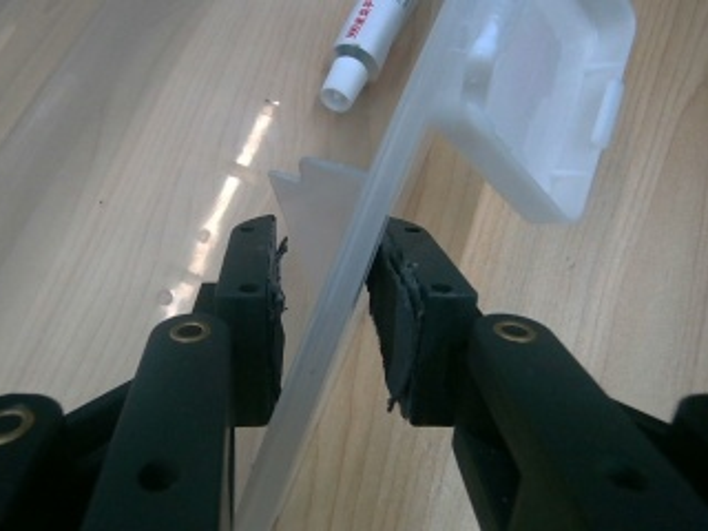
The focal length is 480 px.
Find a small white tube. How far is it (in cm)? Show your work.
Pixel: (361, 56)
Edge pixels: (339, 37), (384, 61)
Apparent size = sqrt((384 - 339)^2 + (61 - 37)^2) = 51 px
Actual size ≈ 2.0 cm
Depth = focal length * actual size / apparent size = 480 * 2.0 / 51 = 18.8 cm
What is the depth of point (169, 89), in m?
0.214
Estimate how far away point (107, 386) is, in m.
0.173
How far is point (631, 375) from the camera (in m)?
0.153
